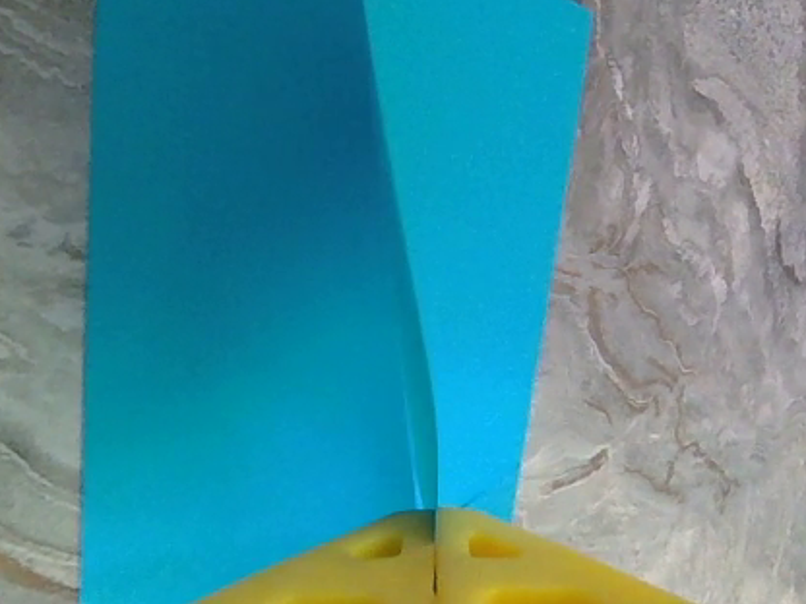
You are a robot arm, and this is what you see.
What is the forward (approach-axis) distance from the jaw tips to the paper near column 336, row 122?
A. 0.096 m
B. 0.047 m
-> B
Relative to my fingertips, how far to the side is the paper near column 336, row 122 (m)?
-> Left: 0.014 m
